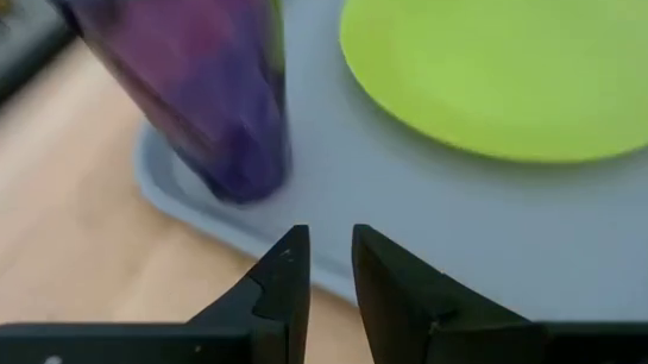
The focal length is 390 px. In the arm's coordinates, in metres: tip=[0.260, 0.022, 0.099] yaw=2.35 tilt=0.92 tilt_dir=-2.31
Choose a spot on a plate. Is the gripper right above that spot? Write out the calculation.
Plate: at (511, 54)
Going straight down, the gripper lands at: (330, 332)
Error right in the picture ≈ 0.142 m
Error up in the picture ≈ 0.188 m
Picture right, in the arm's axes = (cos(yaw), sin(yaw)) = (cos(2.35), sin(2.35)) = (-0.703, 0.711)
Picture up, in the arm's axes = (-sin(yaw), cos(yaw)) = (-0.711, -0.703)
Move = error right · picture right + error up · picture up = 0.142 · (-0.703, 0.711) + 0.188 · (-0.711, -0.703) = (-0.233, -0.031) m
Target = tip + move = (0.260, 0.022) + (-0.233, -0.031) = (0.027, -0.009) m
Distance to move = √((-0.233)² + (-0.031)²) = 0.235 m
Lined up (within 0.02 m)? 0.235 ≥ 0.02, so no
